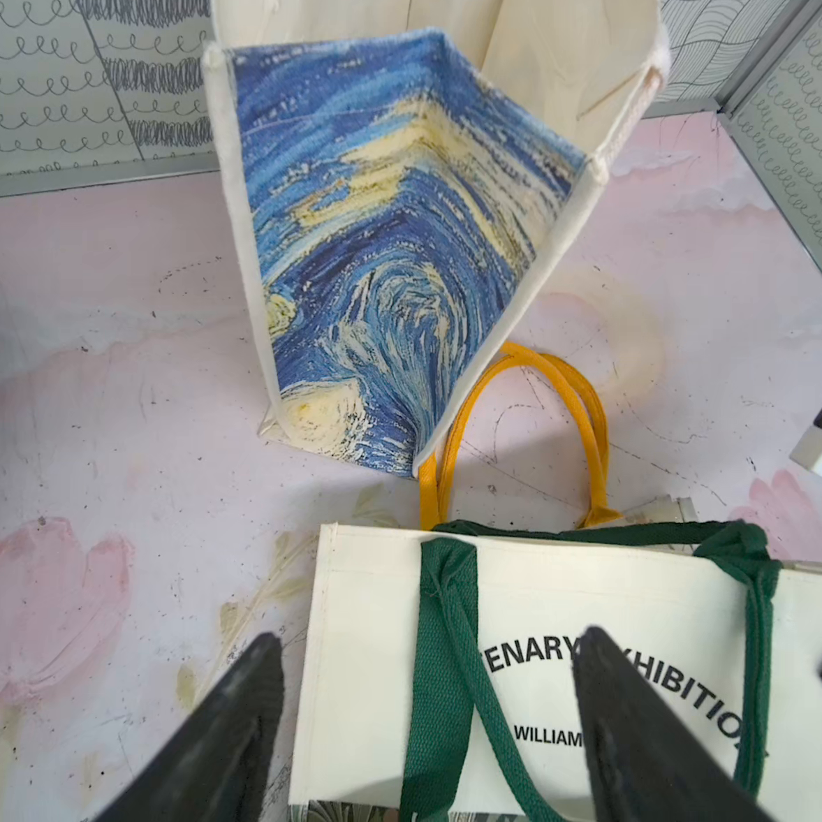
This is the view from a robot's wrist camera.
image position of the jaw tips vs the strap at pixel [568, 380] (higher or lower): Lower.
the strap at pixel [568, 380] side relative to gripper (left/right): Right.
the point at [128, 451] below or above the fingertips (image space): Above.
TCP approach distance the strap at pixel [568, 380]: 34.9 cm.
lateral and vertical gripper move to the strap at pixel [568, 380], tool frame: Right by 13.3 cm, then down by 10.9 cm.
